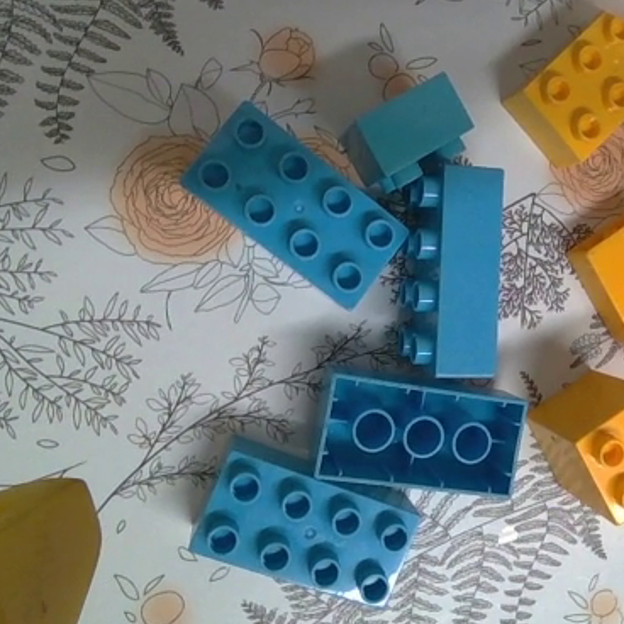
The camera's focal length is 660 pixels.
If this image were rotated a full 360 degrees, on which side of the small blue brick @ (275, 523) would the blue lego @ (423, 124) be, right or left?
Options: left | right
right
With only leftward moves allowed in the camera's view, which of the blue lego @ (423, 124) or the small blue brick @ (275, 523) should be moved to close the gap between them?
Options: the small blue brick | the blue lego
the blue lego
